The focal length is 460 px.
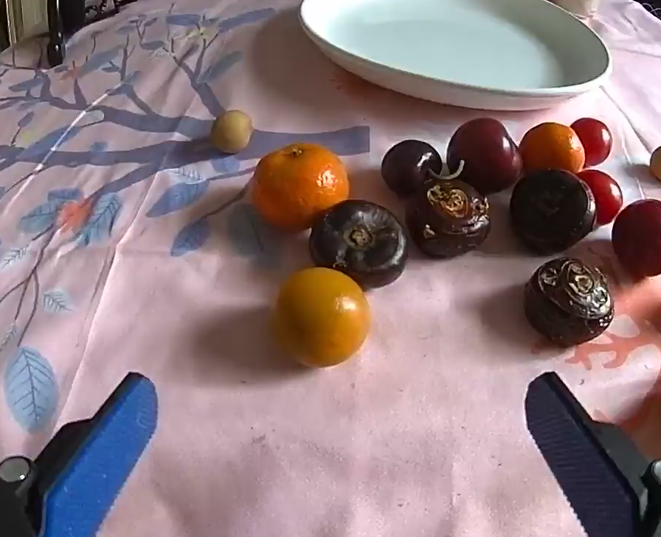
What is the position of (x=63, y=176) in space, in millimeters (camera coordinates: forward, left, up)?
(256, 175, 58)

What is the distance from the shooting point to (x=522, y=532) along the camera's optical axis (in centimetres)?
12.7

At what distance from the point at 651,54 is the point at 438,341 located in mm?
422

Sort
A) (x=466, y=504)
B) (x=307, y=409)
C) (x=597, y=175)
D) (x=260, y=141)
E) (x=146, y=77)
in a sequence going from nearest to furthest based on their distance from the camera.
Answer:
(x=466, y=504) → (x=307, y=409) → (x=597, y=175) → (x=260, y=141) → (x=146, y=77)

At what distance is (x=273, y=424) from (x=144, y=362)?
6.1cm

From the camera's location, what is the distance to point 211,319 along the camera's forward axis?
7.40 inches

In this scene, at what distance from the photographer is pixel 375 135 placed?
260 mm

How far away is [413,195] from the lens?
221 millimetres

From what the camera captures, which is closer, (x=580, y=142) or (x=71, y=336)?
(x=71, y=336)

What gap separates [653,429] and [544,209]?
0.113 m

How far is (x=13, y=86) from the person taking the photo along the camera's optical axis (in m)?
0.361

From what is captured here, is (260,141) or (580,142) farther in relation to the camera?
(260,141)

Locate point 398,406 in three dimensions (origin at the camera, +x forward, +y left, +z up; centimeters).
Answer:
(16.0, -2.5, -5.1)

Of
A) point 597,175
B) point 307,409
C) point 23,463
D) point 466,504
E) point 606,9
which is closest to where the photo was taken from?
point 23,463

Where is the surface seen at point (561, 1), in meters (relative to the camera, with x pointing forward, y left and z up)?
(0.421, -0.275, 0.315)

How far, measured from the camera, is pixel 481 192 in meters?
0.222

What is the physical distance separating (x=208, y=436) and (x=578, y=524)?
13.9cm

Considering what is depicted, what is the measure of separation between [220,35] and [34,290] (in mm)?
279

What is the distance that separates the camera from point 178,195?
23.6cm

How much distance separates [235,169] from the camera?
248 mm

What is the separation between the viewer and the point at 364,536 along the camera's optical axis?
13.2 cm

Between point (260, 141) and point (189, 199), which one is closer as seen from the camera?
point (189, 199)

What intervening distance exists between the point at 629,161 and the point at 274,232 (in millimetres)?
235
